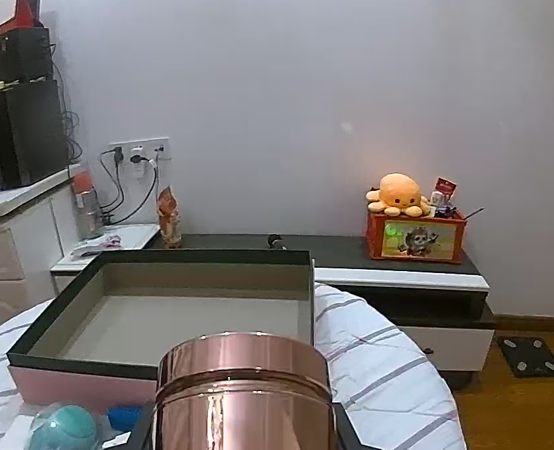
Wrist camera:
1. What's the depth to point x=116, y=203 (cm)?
155.7 centimetres.
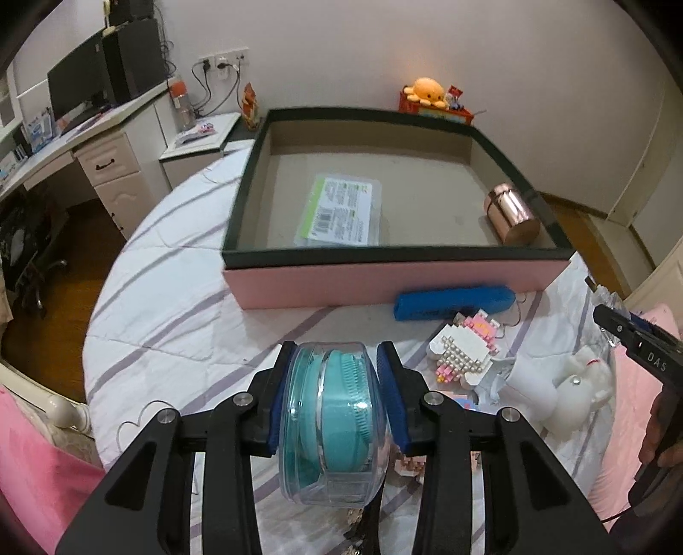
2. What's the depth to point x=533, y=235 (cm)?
20.0 centimetres.
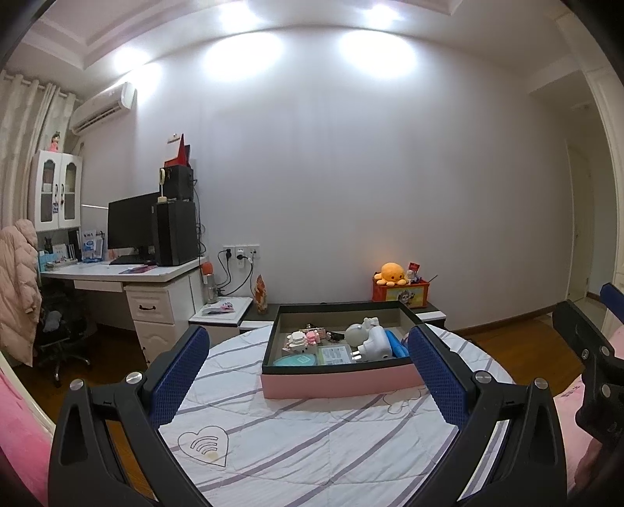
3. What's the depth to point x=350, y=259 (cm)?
152.7 centimetres.
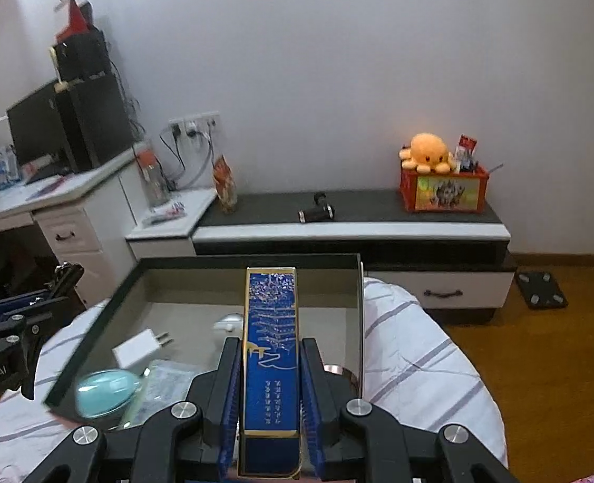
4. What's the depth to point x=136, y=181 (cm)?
126.3 centimetres.
